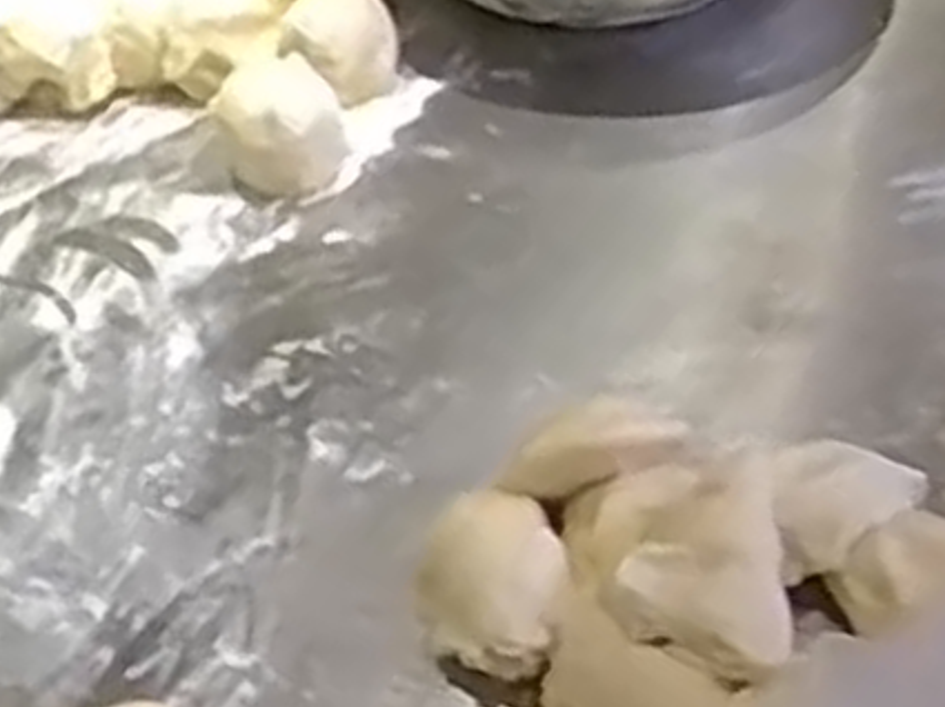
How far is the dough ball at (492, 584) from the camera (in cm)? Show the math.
Edge pixels: (493, 487), (493, 678)
Real size ≈ 6.5 cm
Size in the image = 678 - 487 = 191 px
Focal length ≈ 1670 px
Depth = focal length * real size / size in the image = 1670 * 6.5 / 191 = 56.8 cm
